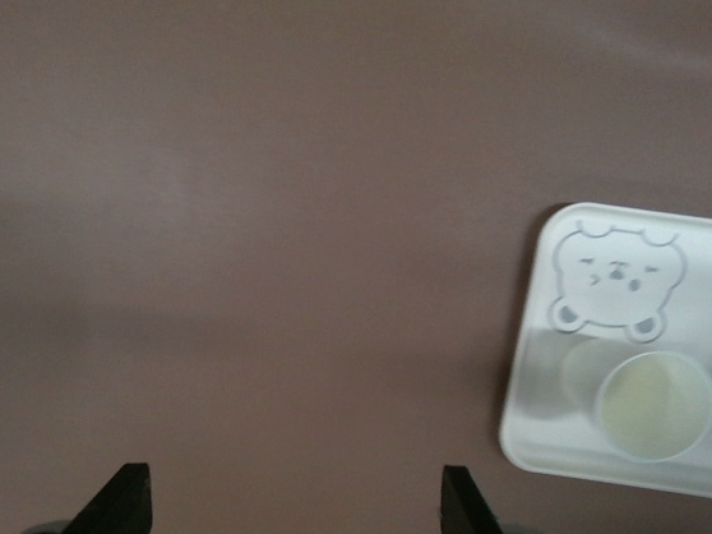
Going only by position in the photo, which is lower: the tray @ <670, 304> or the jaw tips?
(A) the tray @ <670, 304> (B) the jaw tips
B
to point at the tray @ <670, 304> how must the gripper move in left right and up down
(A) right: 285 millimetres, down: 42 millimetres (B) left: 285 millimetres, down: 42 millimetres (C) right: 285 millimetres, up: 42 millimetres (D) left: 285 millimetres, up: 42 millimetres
C
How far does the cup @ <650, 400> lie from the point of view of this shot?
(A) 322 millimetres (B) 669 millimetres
A
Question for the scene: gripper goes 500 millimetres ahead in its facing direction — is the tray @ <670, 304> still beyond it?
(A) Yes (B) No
B
